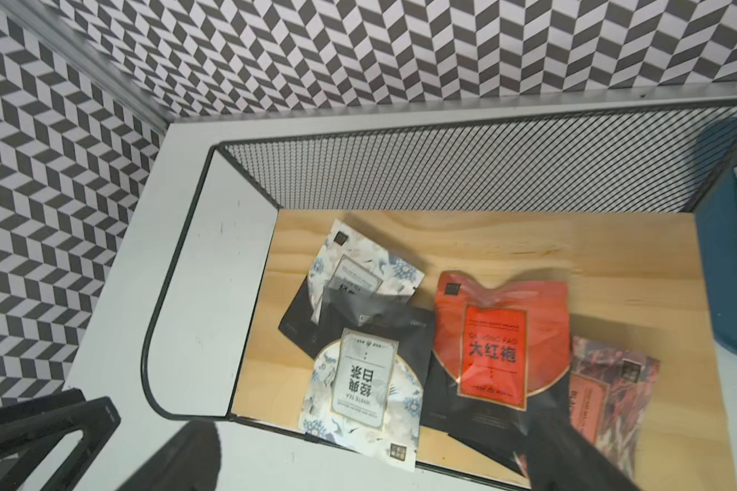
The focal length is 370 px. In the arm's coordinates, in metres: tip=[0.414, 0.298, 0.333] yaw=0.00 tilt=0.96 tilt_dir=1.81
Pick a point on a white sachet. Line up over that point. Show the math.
White sachet: pixel (365, 391)
Where the gripper would land: (424, 420)
Gap right in the picture: about -0.035 m
Gap up in the picture: about 0.015 m
Picture right, in the arm's axes = (cos(yaw), sin(yaw)) = (cos(0.00), sin(0.00)) = (1.000, 0.000)
Picture up, in the arm's axes = (-sin(yaw), cos(yaw)) = (0.000, 1.000)
Move = gap right * picture right + gap up * picture up = -0.035 * (1.000, 0.000) + 0.015 * (0.000, 1.000) = (-0.035, 0.015) m
New position = tip + move = (0.414, 0.298) + (-0.035, 0.015) = (0.379, 0.313) m
Distance to move = sqrt((-0.035)^2 + 0.015^2) = 0.038 m
Lined up before the move (within 0.02 m)? 0.038 >= 0.02, so no
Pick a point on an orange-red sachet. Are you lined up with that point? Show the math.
Orange-red sachet: pixel (495, 358)
Where the gripper would land: (424, 420)
Gap right in the picture: about 0.044 m
Gap up in the picture: about 0.030 m
Picture right, in the arm's axes = (cos(yaw), sin(yaw)) = (cos(0.00), sin(0.00)) = (1.000, 0.000)
Picture up, in the arm's axes = (-sin(yaw), cos(yaw)) = (0.000, 1.000)
Move = gap right * picture right + gap up * picture up = 0.044 * (1.000, 0.000) + 0.030 * (0.000, 1.000) = (0.044, 0.030) m
New position = tip + move = (0.414, 0.298) + (0.044, 0.030) = (0.458, 0.328) m
Distance to move = sqrt(0.044^2 + 0.030^2) = 0.053 m
Lined up (within 0.02 m)? 0.053 >= 0.02, so no
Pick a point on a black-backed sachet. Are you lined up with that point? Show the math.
Black-backed sachet: pixel (399, 329)
Where the gripper would land: (424, 420)
Gap right in the picture: about -0.010 m
Gap up in the picture: about 0.048 m
Picture right, in the arm's axes = (cos(yaw), sin(yaw)) = (cos(0.00), sin(0.00)) = (1.000, 0.000)
Picture up, in the arm's axes = (-sin(yaw), cos(yaw)) = (0.000, 1.000)
Move = gap right * picture right + gap up * picture up = -0.010 * (1.000, 0.000) + 0.048 * (0.000, 1.000) = (-0.010, 0.048) m
New position = tip + move = (0.414, 0.298) + (-0.010, 0.048) = (0.404, 0.346) m
Distance to move = sqrt((-0.010)^2 + 0.048^2) = 0.049 m
Lined up (within 0.02 m)? 0.049 >= 0.02, so no
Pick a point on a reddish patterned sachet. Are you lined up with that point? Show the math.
Reddish patterned sachet: pixel (615, 387)
Where the gripper would land: (424, 420)
Gap right in the picture: about 0.100 m
Gap up in the picture: about 0.016 m
Picture right, in the arm's axes = (cos(yaw), sin(yaw)) = (cos(0.00), sin(0.00)) = (1.000, 0.000)
Picture up, in the arm's axes = (-sin(yaw), cos(yaw)) = (0.000, 1.000)
Move = gap right * picture right + gap up * picture up = 0.100 * (1.000, 0.000) + 0.016 * (0.000, 1.000) = (0.100, 0.016) m
New position = tip + move = (0.414, 0.298) + (0.100, 0.016) = (0.514, 0.314) m
Distance to move = sqrt(0.100^2 + 0.016^2) = 0.101 m
Lined up (within 0.02 m)? 0.101 >= 0.02, so no
